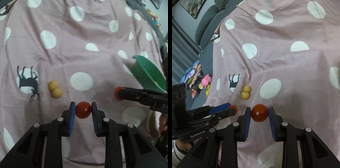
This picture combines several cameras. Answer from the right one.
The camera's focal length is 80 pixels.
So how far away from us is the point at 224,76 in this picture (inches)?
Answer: ~15.1 in.
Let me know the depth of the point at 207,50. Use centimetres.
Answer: ~62.3 cm.
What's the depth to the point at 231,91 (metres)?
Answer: ~0.325 m.
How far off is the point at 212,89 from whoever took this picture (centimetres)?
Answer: ~45.8 cm.
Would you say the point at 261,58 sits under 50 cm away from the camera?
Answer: Yep.
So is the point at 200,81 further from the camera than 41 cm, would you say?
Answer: Yep.
